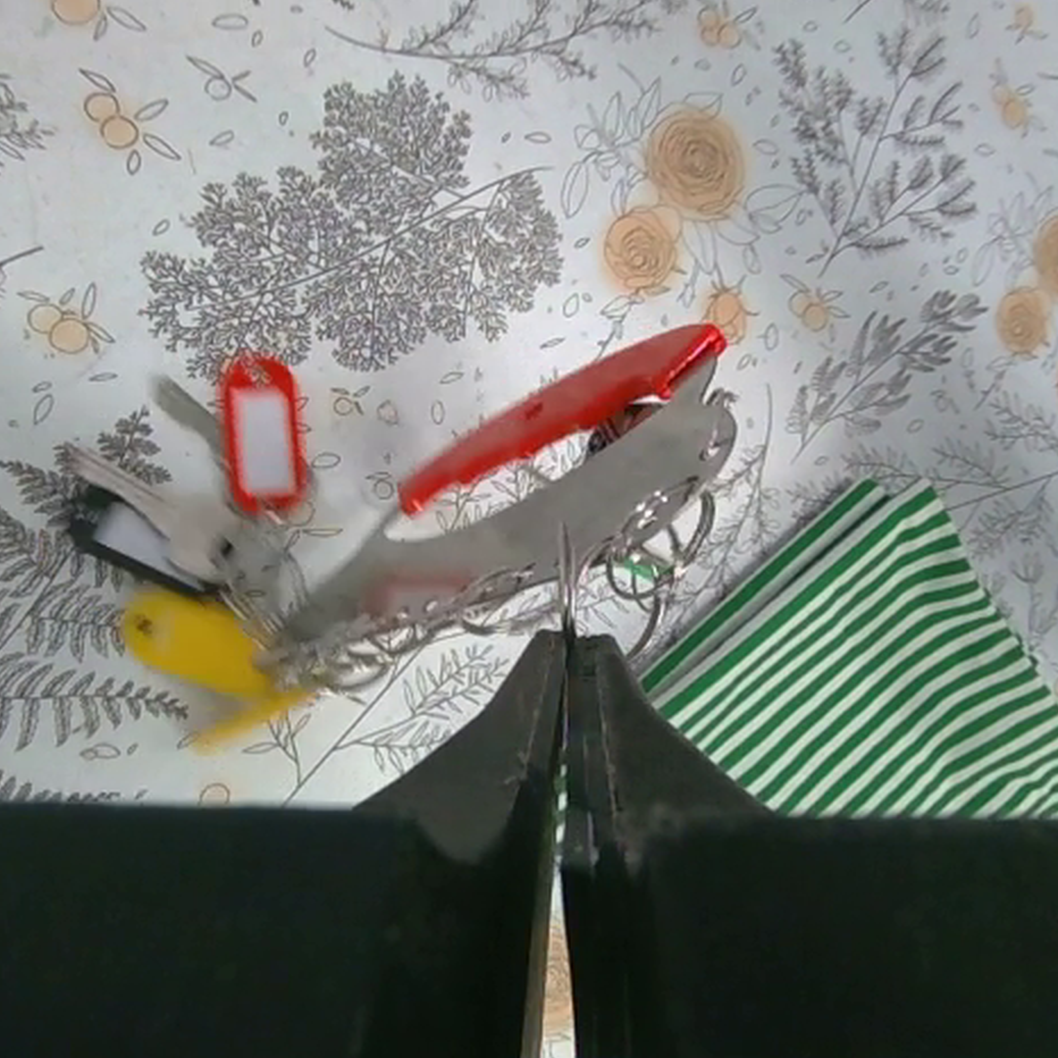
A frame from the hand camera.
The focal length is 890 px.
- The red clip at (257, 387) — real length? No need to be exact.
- 0.05m.
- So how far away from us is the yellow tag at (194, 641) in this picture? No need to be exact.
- 0.26m.
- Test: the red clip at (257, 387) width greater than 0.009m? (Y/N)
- Y.
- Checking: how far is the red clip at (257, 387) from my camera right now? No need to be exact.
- 0.26m.
